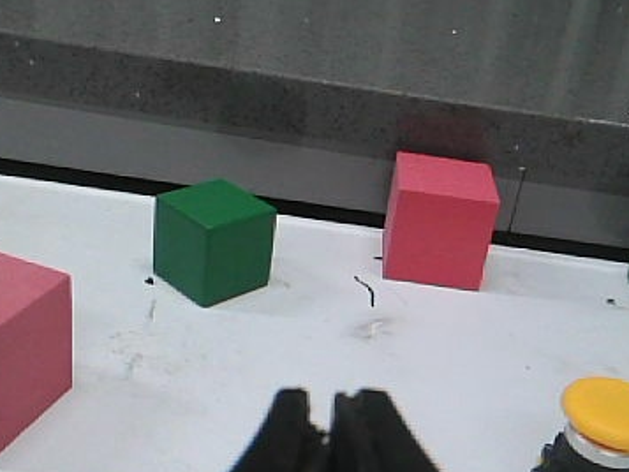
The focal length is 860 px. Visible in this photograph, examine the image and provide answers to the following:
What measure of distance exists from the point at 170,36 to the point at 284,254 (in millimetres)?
174

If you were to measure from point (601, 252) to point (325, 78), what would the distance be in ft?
0.730

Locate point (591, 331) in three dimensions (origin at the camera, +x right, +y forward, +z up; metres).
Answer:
(0.160, 0.495, -0.056)

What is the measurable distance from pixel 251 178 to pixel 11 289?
25.3cm

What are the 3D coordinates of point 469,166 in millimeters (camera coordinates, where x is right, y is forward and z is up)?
(97, 539, 44)

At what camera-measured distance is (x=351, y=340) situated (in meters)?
0.457

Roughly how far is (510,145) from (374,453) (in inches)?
18.66

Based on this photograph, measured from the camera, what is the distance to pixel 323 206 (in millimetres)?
591

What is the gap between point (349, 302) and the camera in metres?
0.493

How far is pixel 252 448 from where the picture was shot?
105 mm

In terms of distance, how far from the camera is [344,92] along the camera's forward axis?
545 millimetres

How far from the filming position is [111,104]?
22.22 inches

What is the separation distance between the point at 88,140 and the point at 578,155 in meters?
0.319

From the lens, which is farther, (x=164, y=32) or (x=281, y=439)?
(x=164, y=32)

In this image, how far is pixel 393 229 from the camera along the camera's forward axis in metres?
0.506

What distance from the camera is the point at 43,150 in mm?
585

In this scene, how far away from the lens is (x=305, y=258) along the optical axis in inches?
20.98

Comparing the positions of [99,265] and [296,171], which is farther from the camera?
[296,171]

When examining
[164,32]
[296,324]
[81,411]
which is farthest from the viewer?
[164,32]

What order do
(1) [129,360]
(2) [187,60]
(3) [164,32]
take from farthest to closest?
(3) [164,32]
(2) [187,60]
(1) [129,360]

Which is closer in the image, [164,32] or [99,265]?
[99,265]

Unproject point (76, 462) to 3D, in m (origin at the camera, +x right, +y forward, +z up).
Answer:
(-0.096, 0.353, -0.092)

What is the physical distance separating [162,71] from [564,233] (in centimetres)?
28.5
